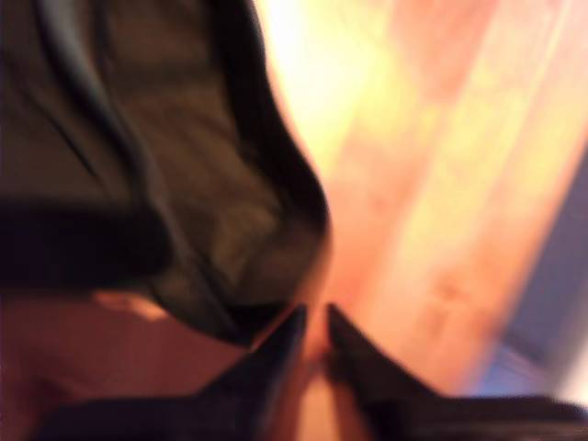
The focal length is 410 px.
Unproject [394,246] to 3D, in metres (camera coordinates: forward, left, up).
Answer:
(0.199, -0.043, -0.009)

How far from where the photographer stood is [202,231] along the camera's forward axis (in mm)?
166

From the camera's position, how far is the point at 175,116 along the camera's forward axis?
0.151 metres

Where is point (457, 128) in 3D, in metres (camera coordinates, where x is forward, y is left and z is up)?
(0.194, -0.072, 0.047)

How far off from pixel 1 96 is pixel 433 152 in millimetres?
167

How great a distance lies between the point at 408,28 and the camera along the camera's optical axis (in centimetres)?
17.3

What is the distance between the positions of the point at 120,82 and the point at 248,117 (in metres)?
0.045

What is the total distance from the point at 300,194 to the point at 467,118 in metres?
0.088

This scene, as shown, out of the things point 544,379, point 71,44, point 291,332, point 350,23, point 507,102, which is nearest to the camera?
point 291,332

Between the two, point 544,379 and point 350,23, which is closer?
point 350,23

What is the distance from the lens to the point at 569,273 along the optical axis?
247 mm

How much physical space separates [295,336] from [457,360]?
0.525 feet

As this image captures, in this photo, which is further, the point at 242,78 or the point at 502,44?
the point at 502,44

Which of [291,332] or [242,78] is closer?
[291,332]

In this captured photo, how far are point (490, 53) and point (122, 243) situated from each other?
0.178 m

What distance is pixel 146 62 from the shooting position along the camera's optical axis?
0.463ft

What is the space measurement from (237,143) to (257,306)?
0.070 meters

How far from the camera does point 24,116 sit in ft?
0.444

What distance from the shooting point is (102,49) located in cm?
13.5

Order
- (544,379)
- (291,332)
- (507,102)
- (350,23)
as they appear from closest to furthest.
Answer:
1. (291,332)
2. (350,23)
3. (507,102)
4. (544,379)

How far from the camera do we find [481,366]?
241 mm

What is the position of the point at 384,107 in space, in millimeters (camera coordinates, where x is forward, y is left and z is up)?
(179, -34, 52)

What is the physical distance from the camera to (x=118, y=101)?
0.142 m
